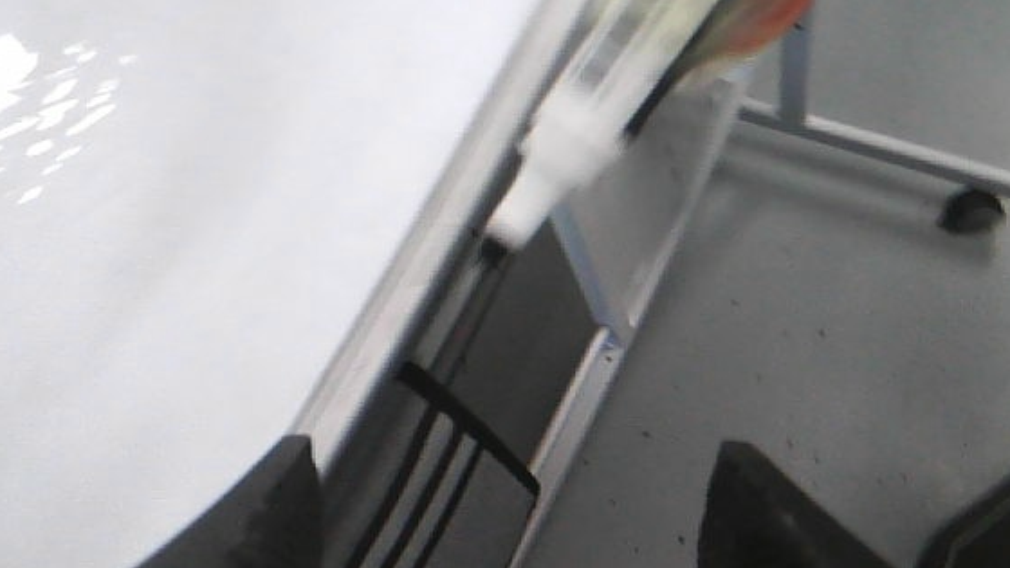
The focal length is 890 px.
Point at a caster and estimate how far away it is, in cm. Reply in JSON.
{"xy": [973, 208], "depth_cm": 113.2}
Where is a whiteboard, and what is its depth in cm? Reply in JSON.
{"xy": [154, 211], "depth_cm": 28.6}
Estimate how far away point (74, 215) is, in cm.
27.3
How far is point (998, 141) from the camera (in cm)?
119.5
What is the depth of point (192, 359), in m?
0.294
